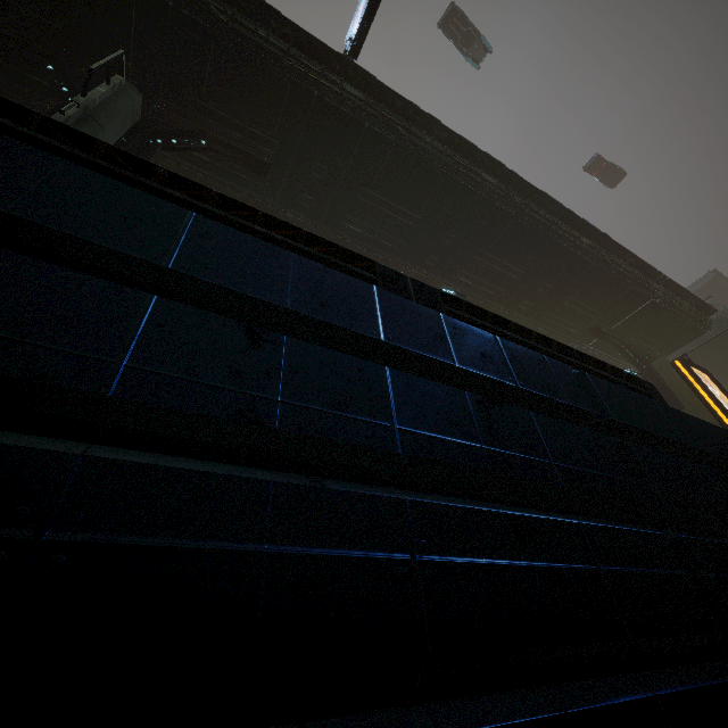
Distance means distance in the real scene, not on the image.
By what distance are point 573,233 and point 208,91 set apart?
15.3m

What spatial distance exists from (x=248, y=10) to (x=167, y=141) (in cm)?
445

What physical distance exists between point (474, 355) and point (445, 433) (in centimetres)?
113

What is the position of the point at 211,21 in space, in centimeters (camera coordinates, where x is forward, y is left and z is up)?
(1009, 424, 951)

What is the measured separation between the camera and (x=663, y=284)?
63.9 feet

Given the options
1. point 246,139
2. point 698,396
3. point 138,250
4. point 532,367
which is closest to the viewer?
point 138,250

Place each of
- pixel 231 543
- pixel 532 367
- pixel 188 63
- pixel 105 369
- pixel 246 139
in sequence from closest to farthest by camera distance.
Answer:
pixel 231 543
pixel 105 369
pixel 532 367
pixel 188 63
pixel 246 139

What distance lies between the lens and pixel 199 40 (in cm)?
1028

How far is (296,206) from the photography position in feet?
46.1

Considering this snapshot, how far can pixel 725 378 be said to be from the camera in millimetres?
31031

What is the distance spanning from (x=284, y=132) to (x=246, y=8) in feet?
10.1

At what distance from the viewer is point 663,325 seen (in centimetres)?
2089

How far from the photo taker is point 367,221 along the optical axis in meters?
14.7

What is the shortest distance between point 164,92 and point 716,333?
29303 millimetres

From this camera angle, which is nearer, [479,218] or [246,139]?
[246,139]

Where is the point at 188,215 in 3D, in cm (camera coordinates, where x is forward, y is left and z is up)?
(257, 124, 105)

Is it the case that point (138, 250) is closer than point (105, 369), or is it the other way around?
point (105, 369)

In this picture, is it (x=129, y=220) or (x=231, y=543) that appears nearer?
(x=231, y=543)

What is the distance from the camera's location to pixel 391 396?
8.05 ft

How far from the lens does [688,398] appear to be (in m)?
18.2

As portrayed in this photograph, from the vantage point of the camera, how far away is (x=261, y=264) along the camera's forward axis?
2.63m

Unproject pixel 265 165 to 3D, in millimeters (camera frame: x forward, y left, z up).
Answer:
(12172, 3290, 6637)

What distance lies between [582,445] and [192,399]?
10.8 ft
